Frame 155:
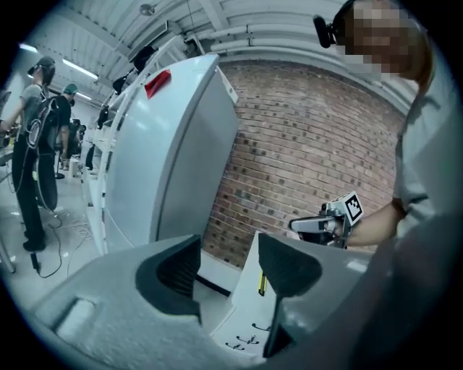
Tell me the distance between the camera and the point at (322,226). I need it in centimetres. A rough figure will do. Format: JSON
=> {"answer_cm": 20}
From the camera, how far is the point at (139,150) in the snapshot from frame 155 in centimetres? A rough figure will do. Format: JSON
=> {"answer_cm": 34}
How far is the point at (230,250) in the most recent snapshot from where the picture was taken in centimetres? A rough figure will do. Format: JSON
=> {"answer_cm": 83}
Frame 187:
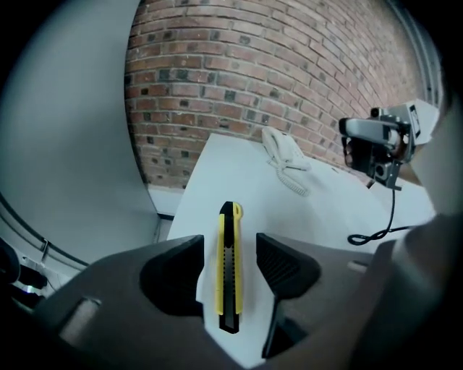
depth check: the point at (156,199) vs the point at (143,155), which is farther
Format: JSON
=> {"answer": "point at (156,199)"}
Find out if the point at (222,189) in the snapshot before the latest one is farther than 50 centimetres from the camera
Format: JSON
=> {"answer": true}
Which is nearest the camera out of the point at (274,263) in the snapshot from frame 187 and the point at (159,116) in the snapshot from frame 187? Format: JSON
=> {"answer": "point at (274,263) in the snapshot from frame 187"}
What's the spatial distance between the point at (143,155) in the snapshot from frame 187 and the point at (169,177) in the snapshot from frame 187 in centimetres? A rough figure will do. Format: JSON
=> {"answer_cm": 20}
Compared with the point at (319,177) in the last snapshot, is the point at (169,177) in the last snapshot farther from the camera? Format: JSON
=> {"answer": true}
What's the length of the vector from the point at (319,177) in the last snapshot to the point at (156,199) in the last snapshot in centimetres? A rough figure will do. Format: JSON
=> {"answer_cm": 97}
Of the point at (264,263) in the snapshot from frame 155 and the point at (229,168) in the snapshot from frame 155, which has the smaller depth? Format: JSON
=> {"answer": "point at (264,263) in the snapshot from frame 155"}
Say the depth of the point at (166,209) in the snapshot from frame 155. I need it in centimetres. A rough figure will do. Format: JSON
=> {"answer_cm": 37}
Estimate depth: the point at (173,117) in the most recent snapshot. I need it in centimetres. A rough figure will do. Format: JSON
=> {"answer_cm": 40}
